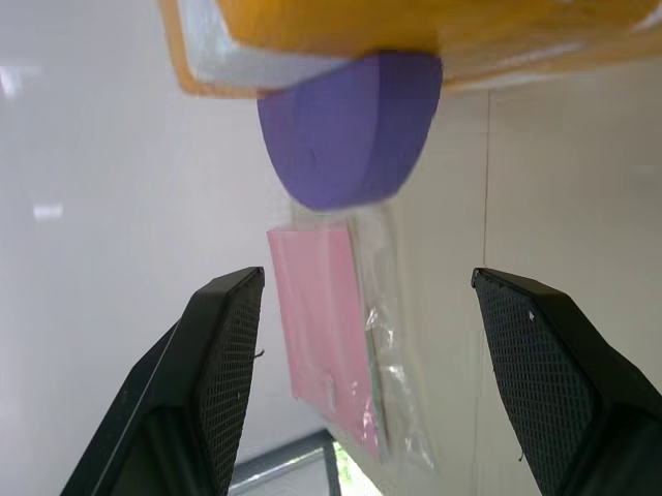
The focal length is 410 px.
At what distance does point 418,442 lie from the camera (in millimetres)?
371

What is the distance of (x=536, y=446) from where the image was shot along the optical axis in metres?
0.074

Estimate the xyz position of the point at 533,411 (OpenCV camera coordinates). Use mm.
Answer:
(37, 29, 74)

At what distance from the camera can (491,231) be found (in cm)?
24.6

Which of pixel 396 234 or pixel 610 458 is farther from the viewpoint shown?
pixel 396 234

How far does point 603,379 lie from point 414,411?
1.103ft

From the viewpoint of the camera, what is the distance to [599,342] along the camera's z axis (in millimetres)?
66

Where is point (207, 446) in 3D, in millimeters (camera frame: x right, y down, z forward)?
(-18, 30, 62)

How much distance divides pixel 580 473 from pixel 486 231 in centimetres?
20.1

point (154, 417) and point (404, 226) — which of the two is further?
point (404, 226)

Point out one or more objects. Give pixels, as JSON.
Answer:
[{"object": "purple half-disc handle", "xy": [352, 129]}]

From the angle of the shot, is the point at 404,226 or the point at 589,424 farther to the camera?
the point at 404,226

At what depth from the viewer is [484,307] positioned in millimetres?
98

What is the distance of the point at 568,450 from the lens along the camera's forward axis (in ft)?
0.209

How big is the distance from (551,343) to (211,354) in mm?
56

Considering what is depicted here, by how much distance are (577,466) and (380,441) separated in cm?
41.2

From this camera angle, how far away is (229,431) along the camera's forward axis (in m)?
0.072

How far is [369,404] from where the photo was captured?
0.440 m
